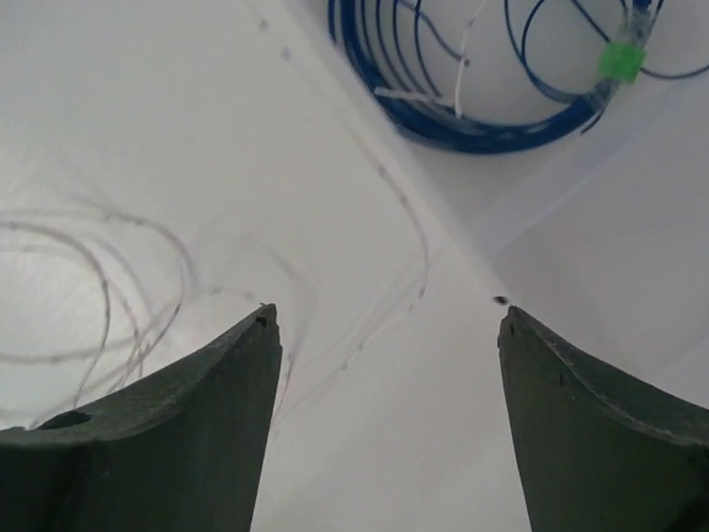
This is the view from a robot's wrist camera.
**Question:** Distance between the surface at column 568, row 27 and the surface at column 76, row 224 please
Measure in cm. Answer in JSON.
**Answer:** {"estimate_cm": 24.9}

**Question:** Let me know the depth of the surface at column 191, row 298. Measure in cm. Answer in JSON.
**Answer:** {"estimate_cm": 26.5}

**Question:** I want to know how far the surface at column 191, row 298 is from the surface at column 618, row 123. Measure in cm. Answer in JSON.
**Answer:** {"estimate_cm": 23.1}

